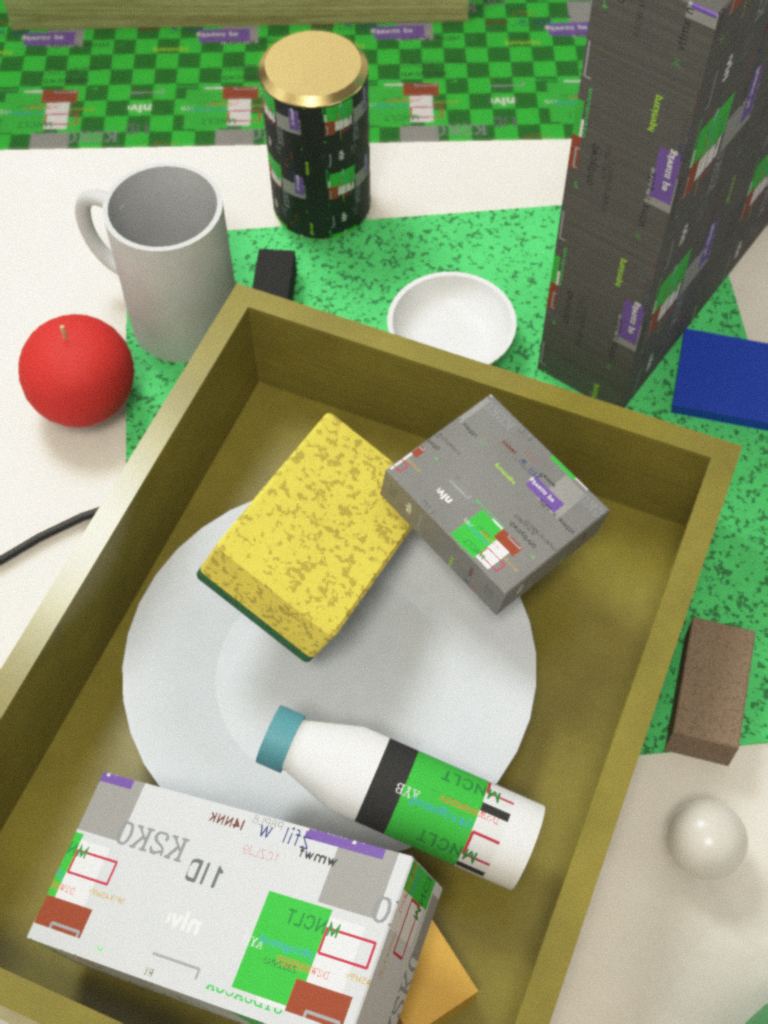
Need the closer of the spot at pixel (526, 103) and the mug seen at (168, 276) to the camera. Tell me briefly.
The mug seen at (168, 276).
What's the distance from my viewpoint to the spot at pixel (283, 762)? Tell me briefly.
Close to 63.7 centimetres.
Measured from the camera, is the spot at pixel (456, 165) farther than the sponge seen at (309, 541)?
yep
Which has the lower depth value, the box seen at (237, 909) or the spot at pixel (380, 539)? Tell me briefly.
It looks like the box seen at (237, 909) is nearer.
